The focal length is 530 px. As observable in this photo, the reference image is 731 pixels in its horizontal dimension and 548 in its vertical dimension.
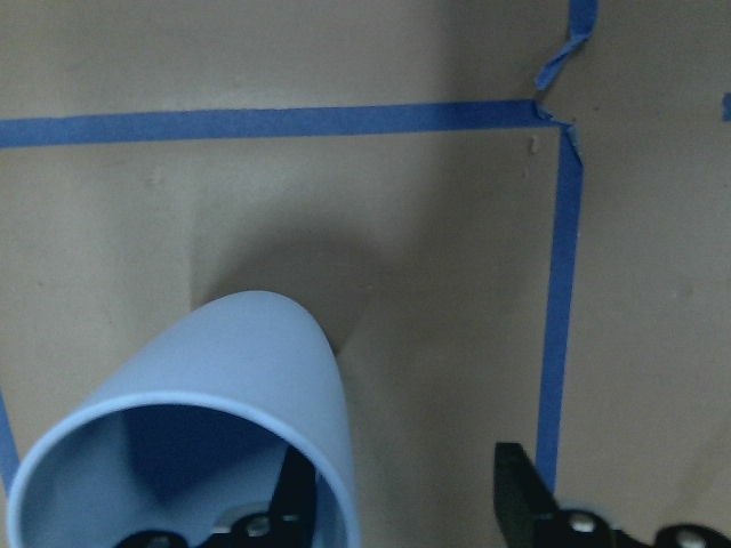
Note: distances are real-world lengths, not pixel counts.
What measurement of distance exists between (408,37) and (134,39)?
9.6cm

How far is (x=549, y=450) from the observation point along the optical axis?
0.238 meters

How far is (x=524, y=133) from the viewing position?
7.74 inches

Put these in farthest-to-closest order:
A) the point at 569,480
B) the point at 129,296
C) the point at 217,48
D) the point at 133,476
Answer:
the point at 569,480 → the point at 129,296 → the point at 217,48 → the point at 133,476

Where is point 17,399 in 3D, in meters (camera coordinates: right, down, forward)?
(-0.151, 0.054, 0.224)

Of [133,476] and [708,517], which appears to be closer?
[133,476]

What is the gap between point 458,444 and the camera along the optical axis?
0.775 feet

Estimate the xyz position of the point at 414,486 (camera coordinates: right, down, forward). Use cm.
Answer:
(2.0, 9.8, 24.3)

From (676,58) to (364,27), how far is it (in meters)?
0.113

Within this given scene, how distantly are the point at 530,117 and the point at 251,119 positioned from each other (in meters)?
0.102

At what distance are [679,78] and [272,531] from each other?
7.89 inches

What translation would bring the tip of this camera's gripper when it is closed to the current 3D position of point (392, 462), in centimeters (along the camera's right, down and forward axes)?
(-0.2, 2.7, 7.8)

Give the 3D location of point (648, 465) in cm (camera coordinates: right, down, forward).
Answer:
(12.8, 8.8, 24.3)

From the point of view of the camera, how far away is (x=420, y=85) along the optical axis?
0.191 metres

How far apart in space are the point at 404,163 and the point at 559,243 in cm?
6.9

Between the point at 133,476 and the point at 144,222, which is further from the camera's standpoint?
the point at 144,222

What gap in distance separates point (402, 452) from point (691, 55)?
0.639 feet

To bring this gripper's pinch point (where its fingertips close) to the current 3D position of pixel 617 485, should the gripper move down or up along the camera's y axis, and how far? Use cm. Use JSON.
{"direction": "down", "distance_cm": 4.1}

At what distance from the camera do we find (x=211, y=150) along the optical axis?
19.6 cm

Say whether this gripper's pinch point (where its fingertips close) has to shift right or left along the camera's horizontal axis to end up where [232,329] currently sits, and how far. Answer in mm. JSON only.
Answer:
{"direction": "left", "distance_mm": 52}

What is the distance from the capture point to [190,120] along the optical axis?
0.192 metres

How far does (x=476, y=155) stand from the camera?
199 millimetres

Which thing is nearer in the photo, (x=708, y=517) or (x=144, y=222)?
(x=144, y=222)

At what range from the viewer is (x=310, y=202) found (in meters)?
0.202

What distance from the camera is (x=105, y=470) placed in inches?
5.87

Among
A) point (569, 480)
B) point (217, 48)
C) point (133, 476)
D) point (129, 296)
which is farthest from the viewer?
point (569, 480)

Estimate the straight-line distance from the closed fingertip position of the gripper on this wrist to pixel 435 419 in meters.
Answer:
0.074
